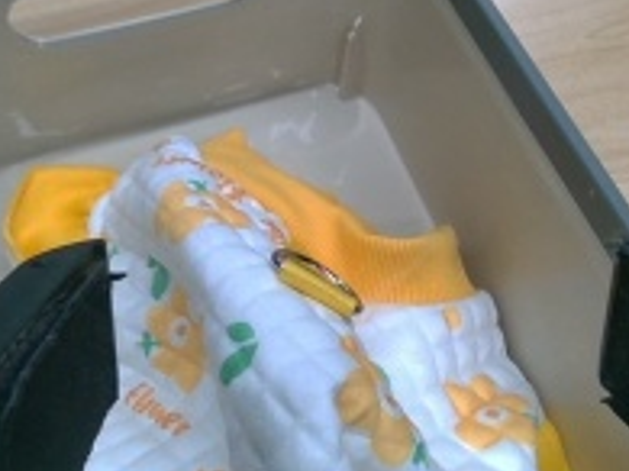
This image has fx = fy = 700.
> Find the real distance, not the image one, between pixel (369, 253) and pixel (472, 75). Roughly is fine.
6 cm
> Find the real distance, not the image one, between pixel (485, 98) and pixel (530, 291). Roughly is fine.
6 cm
> Find the real distance, not the image one, between pixel (324, 204) and pixel (395, 366). Roughly is fine.
6 cm
> So how far away from us is pixel (472, 75) in this picture? Roughly is fine.
22 cm
> Find the distance between pixel (166, 259) and the camera. Roughly is fine.
20 cm
> Pixel (395, 366): less than 15 cm from camera?
No
> Tell me the distance from the camera to pixel (369, 253). Roughly is fine.
21 cm
> Can you tell how far pixel (485, 98) is from the camera? Roughly is fine.
21 cm
